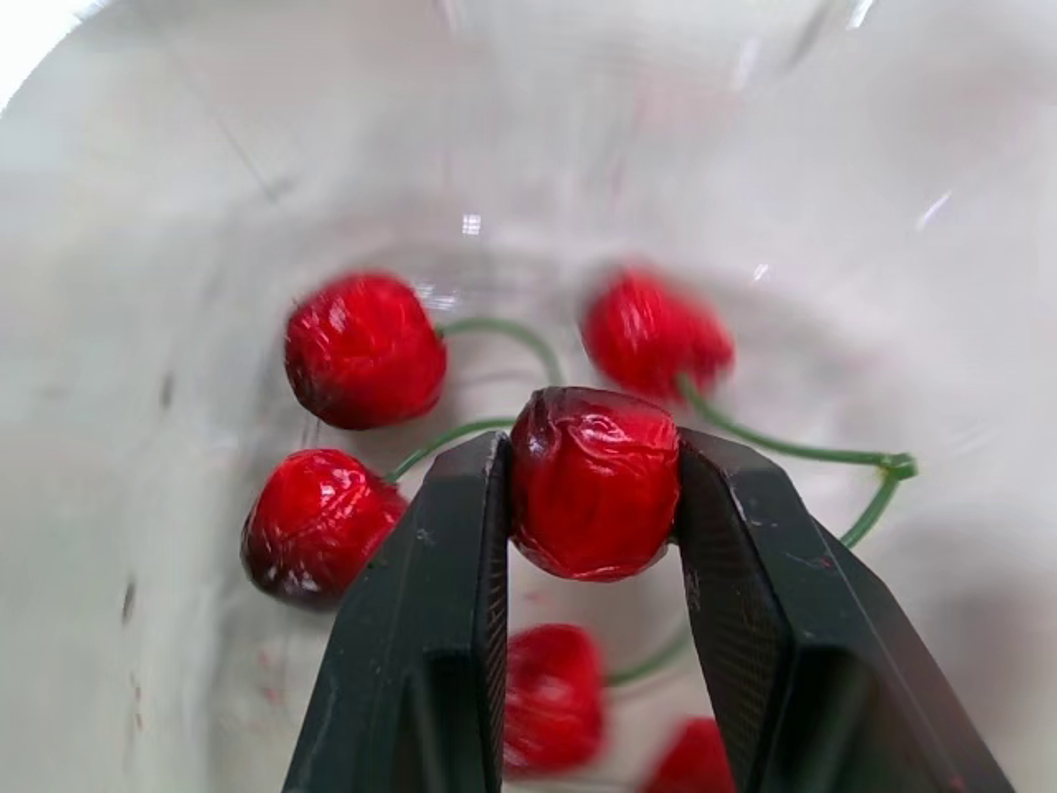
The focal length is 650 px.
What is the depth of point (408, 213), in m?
0.14
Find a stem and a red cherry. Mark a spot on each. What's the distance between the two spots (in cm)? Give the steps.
Stem: at (522, 334), depth ≈ 14.0 cm
Red cherry: at (324, 512), depth ≈ 11.6 cm
Gap in the image plane ≈ 4.9 cm
Depth gap = 14.0 − 11.6 = 2.4 cm
Total distance = √(gap in the image plane² + depth gap²) = √(4.9² + 2.4²) = 5.5 cm
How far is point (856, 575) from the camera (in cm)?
6.4
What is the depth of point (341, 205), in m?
0.14
